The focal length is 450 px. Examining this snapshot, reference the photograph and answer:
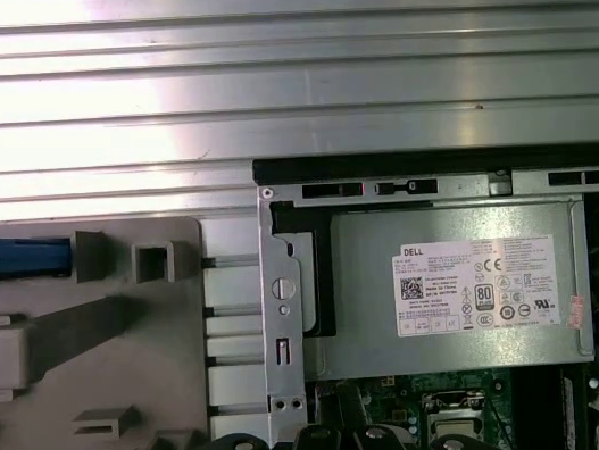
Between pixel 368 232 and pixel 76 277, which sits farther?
pixel 76 277

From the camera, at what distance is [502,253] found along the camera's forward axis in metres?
0.21

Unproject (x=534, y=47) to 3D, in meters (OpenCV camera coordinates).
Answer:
(0.199, -0.151, 0.372)

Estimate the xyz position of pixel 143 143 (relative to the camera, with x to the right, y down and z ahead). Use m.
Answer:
(-0.127, -0.066, 0.370)

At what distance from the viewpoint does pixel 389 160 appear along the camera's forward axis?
0.20m

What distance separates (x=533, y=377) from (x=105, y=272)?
1.132 feet

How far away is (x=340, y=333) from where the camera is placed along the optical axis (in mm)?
206

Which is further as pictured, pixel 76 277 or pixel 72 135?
pixel 72 135

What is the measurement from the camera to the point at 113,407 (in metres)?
0.36

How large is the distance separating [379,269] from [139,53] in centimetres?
28.6

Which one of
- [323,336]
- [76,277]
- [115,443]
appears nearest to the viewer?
[323,336]

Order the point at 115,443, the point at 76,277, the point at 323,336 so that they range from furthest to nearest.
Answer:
the point at 115,443 → the point at 76,277 → the point at 323,336

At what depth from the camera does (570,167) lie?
20.0 cm

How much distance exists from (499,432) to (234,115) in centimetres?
32.6

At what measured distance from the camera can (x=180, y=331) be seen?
0.36 meters

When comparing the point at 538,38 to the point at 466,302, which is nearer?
the point at 466,302

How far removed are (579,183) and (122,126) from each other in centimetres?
32.7

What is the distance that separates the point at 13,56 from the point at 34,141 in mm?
73

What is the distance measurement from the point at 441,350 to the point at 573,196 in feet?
0.31

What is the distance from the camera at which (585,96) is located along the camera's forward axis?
1.213 ft

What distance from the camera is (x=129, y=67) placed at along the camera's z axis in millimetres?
372

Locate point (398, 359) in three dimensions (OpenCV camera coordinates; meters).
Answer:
(0.046, 0.062, 0.206)

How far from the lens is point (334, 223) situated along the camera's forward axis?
207mm
